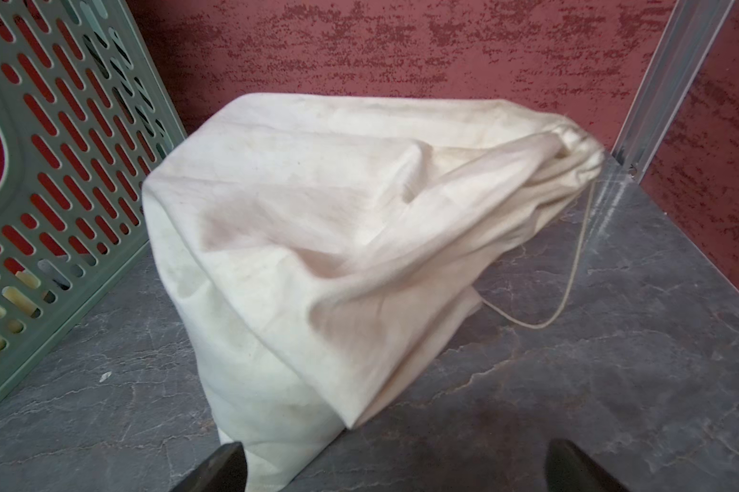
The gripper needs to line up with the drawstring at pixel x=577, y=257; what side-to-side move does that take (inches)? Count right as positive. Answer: +6.1
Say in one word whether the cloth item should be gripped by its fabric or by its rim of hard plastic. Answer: Fabric
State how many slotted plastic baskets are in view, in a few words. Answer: One basket
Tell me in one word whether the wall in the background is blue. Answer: No
